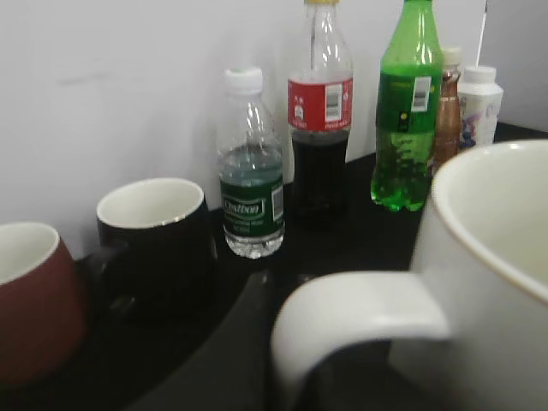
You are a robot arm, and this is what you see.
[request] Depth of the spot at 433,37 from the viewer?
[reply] 34.0 centimeters
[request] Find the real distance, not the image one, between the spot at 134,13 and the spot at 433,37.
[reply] 23.5 centimeters
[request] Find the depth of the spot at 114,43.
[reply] 32.4 centimeters
